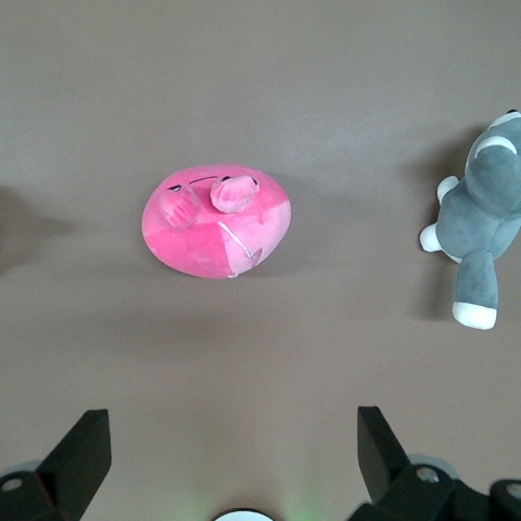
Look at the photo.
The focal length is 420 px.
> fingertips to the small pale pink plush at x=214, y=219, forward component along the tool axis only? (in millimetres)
319 mm
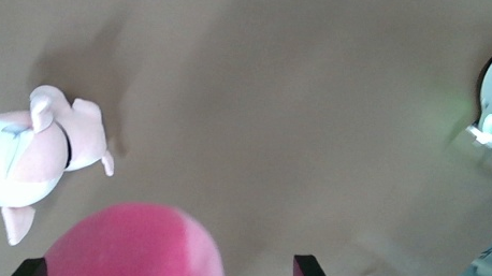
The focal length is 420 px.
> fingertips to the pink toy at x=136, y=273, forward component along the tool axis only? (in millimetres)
70 mm
